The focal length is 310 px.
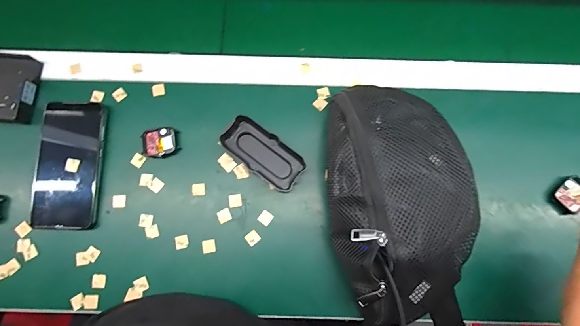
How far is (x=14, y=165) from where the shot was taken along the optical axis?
0.41 metres

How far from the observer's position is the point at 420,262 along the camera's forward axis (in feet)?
0.99

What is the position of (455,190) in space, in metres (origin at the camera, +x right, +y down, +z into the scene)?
(0.166, 0.027, 0.313)

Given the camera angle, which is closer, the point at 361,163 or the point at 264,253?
the point at 361,163

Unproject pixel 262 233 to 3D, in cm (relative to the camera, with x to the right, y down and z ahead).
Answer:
(-3.5, 8.9, 39.6)

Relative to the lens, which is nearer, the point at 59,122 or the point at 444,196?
the point at 444,196

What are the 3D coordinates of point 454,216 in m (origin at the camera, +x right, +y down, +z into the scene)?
(0.162, 0.053, 0.305)

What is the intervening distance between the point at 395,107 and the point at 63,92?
433 mm

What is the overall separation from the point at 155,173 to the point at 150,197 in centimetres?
3.2

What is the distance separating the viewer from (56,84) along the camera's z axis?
1.409 ft

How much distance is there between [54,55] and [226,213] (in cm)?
33.6

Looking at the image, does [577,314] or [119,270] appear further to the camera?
[119,270]

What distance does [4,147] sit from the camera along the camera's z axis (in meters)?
0.42

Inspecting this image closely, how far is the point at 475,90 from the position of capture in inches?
16.99

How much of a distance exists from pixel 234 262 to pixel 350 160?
0.20 metres

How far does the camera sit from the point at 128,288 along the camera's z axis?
0.38 meters

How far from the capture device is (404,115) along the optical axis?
0.35 m

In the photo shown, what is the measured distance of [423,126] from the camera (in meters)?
0.34

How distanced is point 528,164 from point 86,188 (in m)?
0.59

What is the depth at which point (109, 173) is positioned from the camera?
16.01 inches

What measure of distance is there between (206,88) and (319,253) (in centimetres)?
26.8
